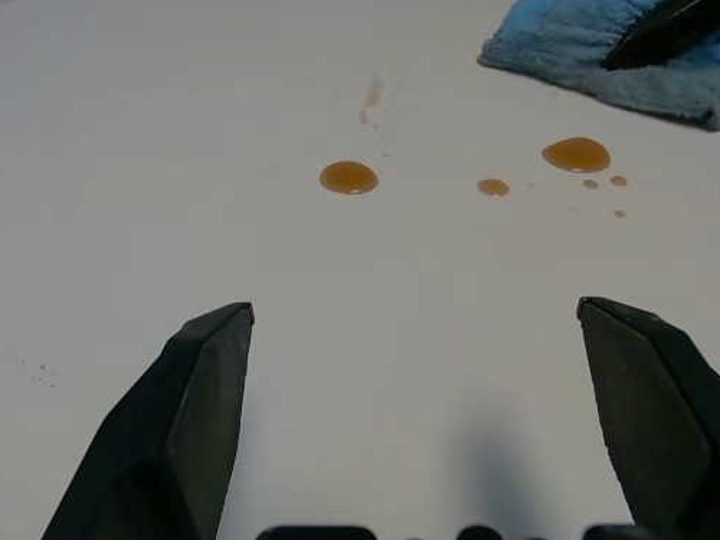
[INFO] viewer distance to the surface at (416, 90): 360 mm
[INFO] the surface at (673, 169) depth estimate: 300 mm
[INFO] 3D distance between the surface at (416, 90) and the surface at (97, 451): 323 mm
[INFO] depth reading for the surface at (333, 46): 409 mm
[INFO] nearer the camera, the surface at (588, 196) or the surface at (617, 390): The surface at (617, 390)
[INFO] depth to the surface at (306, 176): 278 mm
